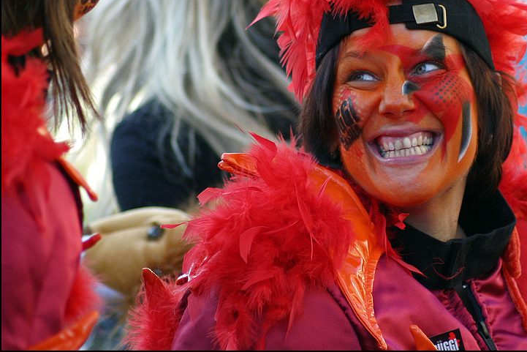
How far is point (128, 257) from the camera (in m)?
3.707
